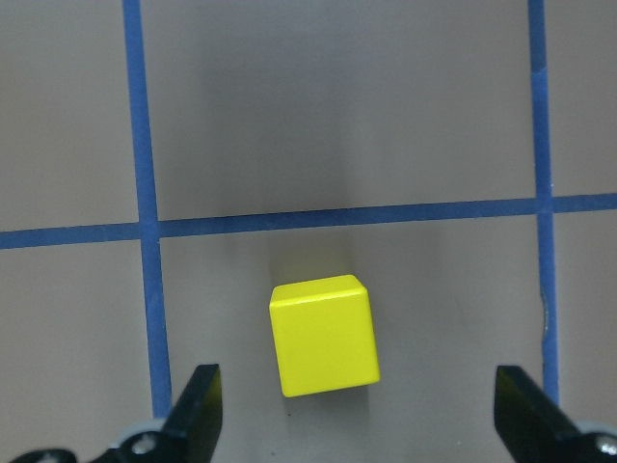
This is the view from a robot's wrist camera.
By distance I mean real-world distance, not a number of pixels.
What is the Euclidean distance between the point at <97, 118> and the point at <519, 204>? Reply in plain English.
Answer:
The direct distance between the point at <97, 118> and the point at <519, 204> works out to 25.5cm.
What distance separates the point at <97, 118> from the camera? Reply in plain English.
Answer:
The depth of the point at <97, 118> is 25.8cm.
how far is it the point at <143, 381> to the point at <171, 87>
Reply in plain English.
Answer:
The distance from the point at <143, 381> to the point at <171, 87> is 17.4cm.
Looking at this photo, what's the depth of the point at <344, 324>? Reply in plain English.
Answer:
The depth of the point at <344, 324> is 22.2cm.
